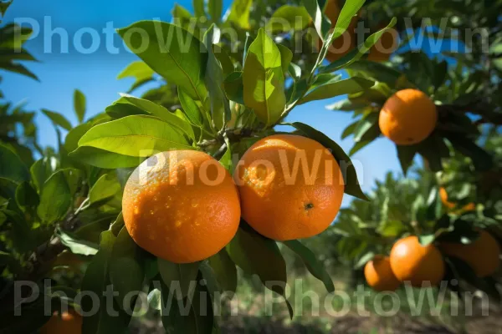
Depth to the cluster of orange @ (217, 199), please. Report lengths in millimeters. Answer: About 333 mm.
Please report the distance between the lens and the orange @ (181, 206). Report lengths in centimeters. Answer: The depth is 32.9 cm.
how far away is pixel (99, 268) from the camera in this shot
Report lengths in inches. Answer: It's roughly 14.0 in from the lens.
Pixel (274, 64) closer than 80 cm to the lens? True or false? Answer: true
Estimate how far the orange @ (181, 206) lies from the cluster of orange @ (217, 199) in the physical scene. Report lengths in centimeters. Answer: I get 2.4 cm.
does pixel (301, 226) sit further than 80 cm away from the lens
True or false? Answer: false
